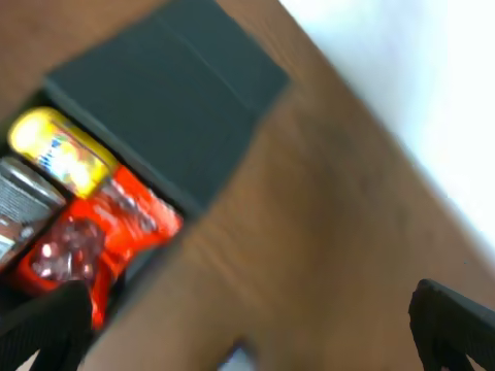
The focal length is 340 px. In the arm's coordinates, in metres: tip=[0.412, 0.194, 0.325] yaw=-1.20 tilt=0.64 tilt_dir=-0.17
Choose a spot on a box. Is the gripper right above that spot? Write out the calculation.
Box: at (168, 92)
Going straight down, the gripper lands at: (151, 242)
Offset right in the picture ≈ 0.012 m
Offset up in the picture ≈ 0.171 m
Picture right, in the arm's axes = (cos(yaw), sin(yaw)) = (cos(-1.20), sin(-1.20)) = (0.362, -0.932)
Picture up, in the arm's axes = (-sin(yaw), cos(yaw)) = (0.932, 0.362)
Move = offset right · picture right + offset up · picture up = 0.012 · (0.362, -0.932) + 0.171 · (0.932, 0.362) = (0.164, 0.051) m
Goal = tip + move = (0.412, 0.194) + (0.164, 0.051) = (0.576, 0.245) m
Length of the move = √(0.164² + 0.051²) = 0.172 m
Lined up (within 0.02 m)? 0.172 ≥ 0.02, so no
